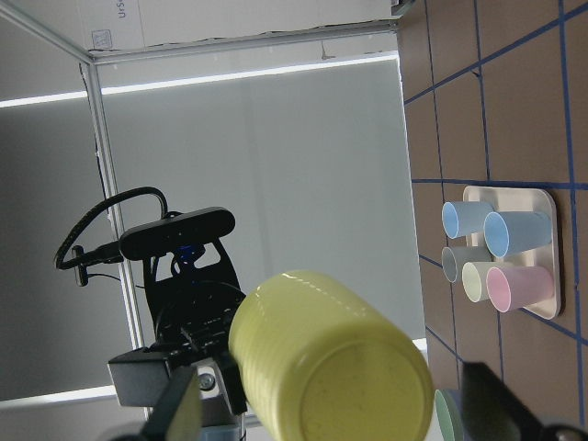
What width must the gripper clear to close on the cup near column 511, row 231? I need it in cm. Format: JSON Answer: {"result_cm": 6.6}
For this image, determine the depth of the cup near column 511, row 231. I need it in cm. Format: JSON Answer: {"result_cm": 67.4}
